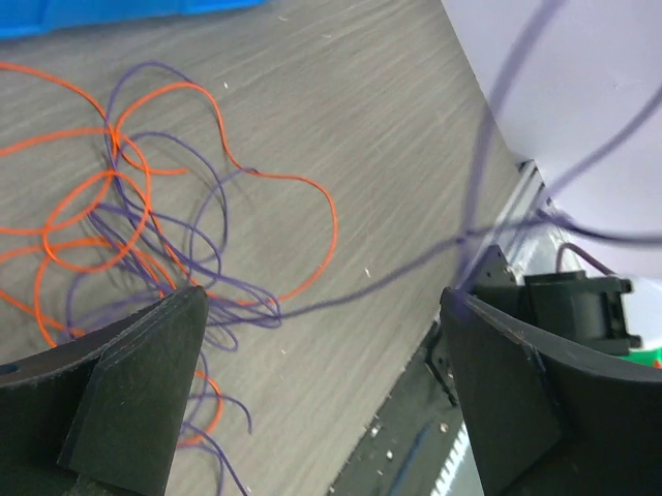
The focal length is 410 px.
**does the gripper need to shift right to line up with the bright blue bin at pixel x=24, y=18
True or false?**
false

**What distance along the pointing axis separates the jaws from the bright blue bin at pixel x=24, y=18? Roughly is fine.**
Around 5 inches to go.

